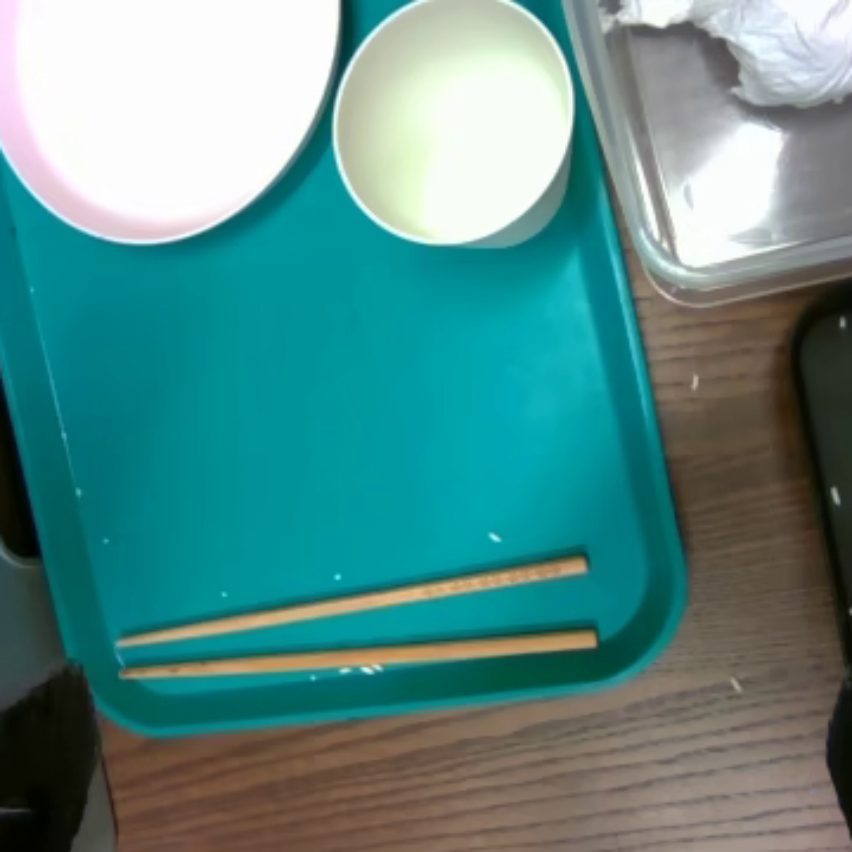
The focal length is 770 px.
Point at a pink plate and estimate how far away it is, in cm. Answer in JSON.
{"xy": [152, 95], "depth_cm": 35.5}
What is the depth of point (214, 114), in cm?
34.7
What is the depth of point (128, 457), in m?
0.380
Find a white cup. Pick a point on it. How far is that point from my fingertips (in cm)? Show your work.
Where the fingertips would meet: at (458, 704), depth ≈ 9.5 cm
White cup: at (453, 102), depth ≈ 24.1 cm
Forward = object depth - fingertip depth = 24.1 - 9.5 = 14.6 cm
Right of the fingertips ≈ -0.2 cm
Down from the fingertips ≈ -13.5 cm
Total distance = √(forward² + right² + down²) = √(14.6² + (-0.2)² + (-13.5)²) = 19.9 cm
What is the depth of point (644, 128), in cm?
30.0
